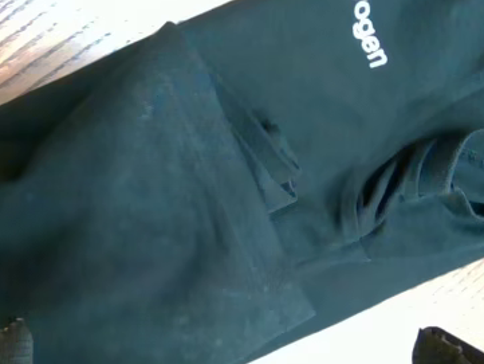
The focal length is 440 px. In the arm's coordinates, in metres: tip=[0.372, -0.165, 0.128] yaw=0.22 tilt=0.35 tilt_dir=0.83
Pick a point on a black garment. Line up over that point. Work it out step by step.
Black garment: pixel (346, 134)
Going straight down, the gripper lands at: (145, 188)
Error right in the picture ≈ 0.110 m
Error up in the picture ≈ 0.025 m
Picture right, in the arm's axes = (cos(yaw), sin(yaw)) = (cos(0.22), sin(0.22)) = (0.976, 0.218)
Picture up, in the arm's axes = (-sin(yaw), cos(yaw)) = (-0.218, 0.976)
Move = error right × picture right + error up × picture up = 0.110 × (0.976, 0.218) + 0.025 × (-0.218, 0.976) = (0.102, 0.048) m
Target = tip + move = (0.372, -0.165) + (0.102, 0.048) = (0.474, -0.117) m
Length of the move = √(0.102² + 0.048²) = 0.113 m
Already lined up (within 0.02 m)? 0.113 ≥ 0.02, so no
